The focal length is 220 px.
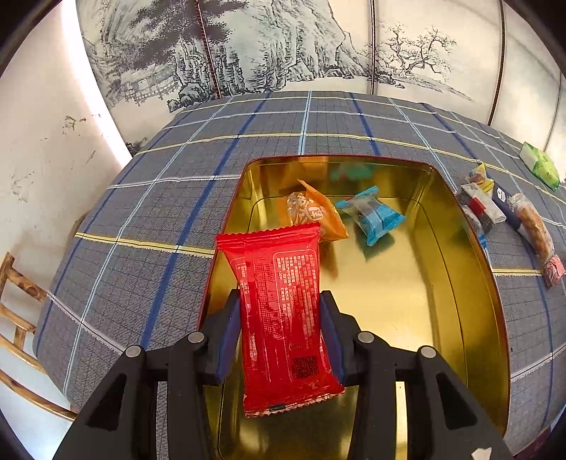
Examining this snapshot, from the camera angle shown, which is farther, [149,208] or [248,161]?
[248,161]

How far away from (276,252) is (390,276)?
9.9cm

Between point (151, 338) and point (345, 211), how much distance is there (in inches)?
7.72

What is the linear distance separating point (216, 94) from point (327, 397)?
30.54 inches

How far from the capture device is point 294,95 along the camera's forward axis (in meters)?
0.442

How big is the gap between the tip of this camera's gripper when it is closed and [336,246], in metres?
0.071

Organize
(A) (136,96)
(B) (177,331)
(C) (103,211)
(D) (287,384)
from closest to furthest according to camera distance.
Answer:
(D) (287,384) < (B) (177,331) < (C) (103,211) < (A) (136,96)

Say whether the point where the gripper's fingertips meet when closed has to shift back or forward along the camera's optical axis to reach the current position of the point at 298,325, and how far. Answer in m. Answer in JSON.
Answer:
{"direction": "back", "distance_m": 0.022}

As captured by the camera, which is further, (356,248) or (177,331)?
(356,248)

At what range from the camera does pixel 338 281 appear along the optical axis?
158 millimetres

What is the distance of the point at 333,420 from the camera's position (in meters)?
0.099

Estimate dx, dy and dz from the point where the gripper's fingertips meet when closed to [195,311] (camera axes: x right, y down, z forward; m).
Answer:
(-0.066, 0.020, 0.023)

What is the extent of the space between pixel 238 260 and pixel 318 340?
61 millimetres

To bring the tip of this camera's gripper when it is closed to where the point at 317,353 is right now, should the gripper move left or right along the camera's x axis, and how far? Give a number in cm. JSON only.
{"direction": "right", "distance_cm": 2.0}

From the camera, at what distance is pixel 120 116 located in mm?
587

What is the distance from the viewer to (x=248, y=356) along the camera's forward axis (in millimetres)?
103

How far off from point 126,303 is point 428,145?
17.91 inches

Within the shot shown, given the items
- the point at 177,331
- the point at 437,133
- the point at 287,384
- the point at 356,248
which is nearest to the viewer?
the point at 287,384

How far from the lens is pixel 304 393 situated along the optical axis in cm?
9.7

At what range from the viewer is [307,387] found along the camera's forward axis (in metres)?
0.099

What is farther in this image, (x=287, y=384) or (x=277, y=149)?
(x=277, y=149)

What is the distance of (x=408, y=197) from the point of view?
19.3 centimetres

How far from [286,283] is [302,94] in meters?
0.508

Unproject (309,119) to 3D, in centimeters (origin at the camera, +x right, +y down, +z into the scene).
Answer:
(4.8, -21.2, 33.8)

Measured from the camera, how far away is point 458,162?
0.243 metres

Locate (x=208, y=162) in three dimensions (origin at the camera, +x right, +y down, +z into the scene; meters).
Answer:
(-0.102, -0.109, 0.280)

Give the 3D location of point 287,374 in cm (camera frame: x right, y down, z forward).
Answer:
(0.3, 7.2, 10.1)
